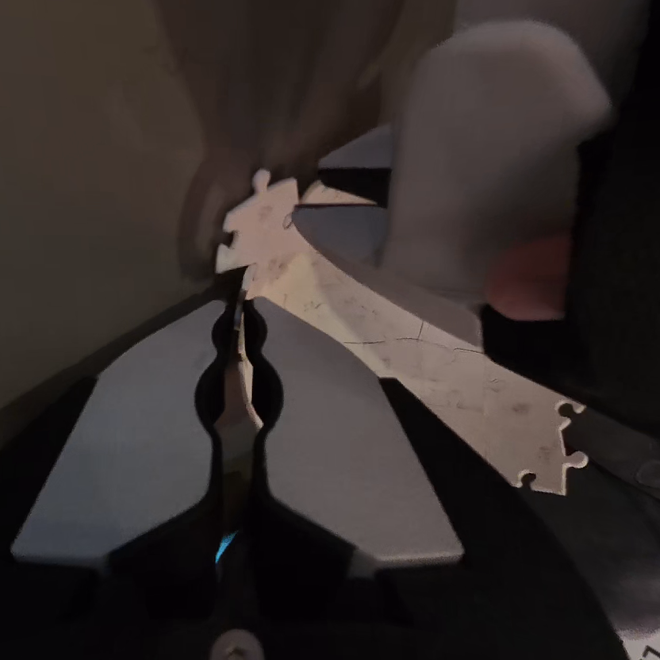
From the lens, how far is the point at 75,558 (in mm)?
56

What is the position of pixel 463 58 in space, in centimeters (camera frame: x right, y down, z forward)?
(1.6, -3.5, 6.5)

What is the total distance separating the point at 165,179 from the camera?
0.093 metres

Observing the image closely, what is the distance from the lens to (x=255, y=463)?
75 mm

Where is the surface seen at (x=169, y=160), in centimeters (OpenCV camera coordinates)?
(-3.4, -3.5, 9.2)

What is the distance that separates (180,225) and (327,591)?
0.081m

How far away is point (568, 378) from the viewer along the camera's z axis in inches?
3.51

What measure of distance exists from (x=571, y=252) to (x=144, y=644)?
0.218 ft

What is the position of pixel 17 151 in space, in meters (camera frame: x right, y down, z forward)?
(-0.046, -0.026, 0.061)

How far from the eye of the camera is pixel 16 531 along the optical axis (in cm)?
5.8

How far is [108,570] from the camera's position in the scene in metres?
0.056

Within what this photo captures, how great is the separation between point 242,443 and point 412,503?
0.538 feet

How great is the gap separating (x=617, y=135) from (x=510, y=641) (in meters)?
0.059

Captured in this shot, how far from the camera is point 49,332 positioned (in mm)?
82

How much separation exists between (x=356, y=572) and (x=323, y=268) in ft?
0.418

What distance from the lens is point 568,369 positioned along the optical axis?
8.8 centimetres

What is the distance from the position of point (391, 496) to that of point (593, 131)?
56mm

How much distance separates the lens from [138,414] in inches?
3.16
